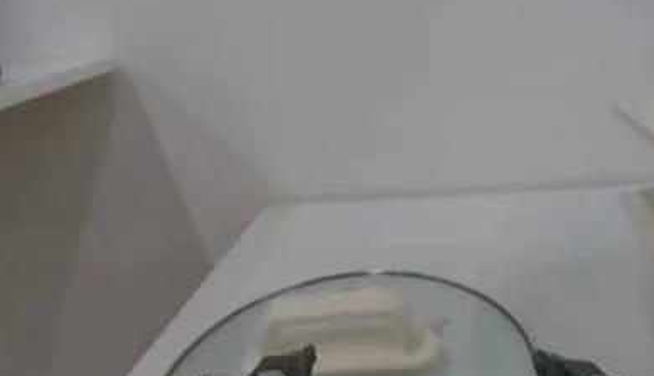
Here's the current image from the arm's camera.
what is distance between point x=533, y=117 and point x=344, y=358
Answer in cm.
38.9

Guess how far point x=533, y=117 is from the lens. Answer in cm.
62.1

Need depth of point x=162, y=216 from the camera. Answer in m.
0.816

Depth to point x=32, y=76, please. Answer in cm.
65.9

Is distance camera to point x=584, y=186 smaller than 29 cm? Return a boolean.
False

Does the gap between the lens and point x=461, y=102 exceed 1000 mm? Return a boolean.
False

